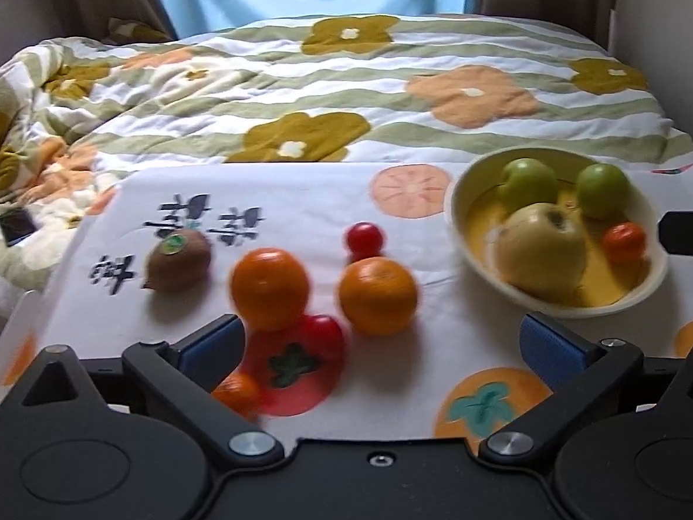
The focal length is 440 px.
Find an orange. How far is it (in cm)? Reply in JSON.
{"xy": [377, 294], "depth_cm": 29.1}
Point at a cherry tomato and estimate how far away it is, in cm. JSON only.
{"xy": [364, 239], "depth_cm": 35.7}
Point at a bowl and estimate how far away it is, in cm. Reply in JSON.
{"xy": [482, 175], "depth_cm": 40.4}
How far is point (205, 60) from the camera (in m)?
1.121
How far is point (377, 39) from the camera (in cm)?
116.3
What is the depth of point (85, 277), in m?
0.356
